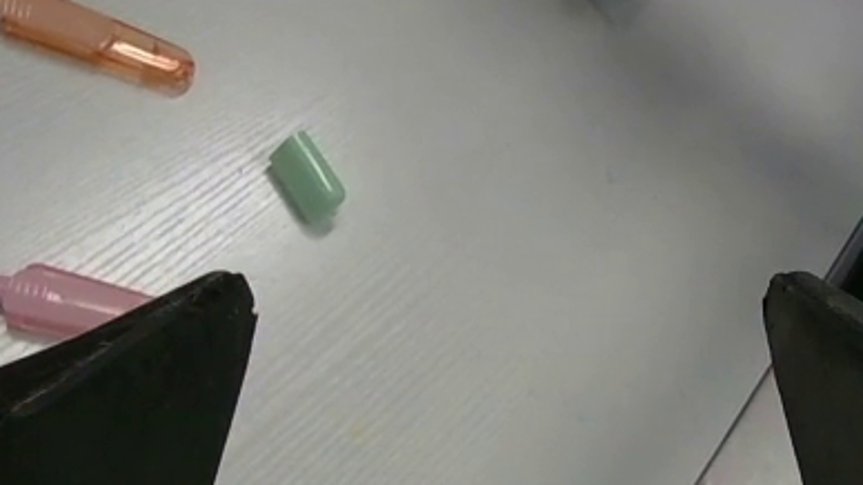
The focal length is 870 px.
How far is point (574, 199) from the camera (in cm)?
50.2
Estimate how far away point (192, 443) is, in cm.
12.6
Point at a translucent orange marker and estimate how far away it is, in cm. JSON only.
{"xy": [32, 14], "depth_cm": 39.7}
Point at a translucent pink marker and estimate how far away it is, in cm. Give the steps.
Position in the image: (56, 303)
Edge pixels: (22, 330), (40, 265)
Apparent span = sqrt((40 - 22)**2 + (330 - 265)**2) = 67 px
Real span ~ 2.6 cm
Depth = focal length * real span / apparent span = 870 * 2.6 / 67 = 33.8 cm
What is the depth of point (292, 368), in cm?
38.8
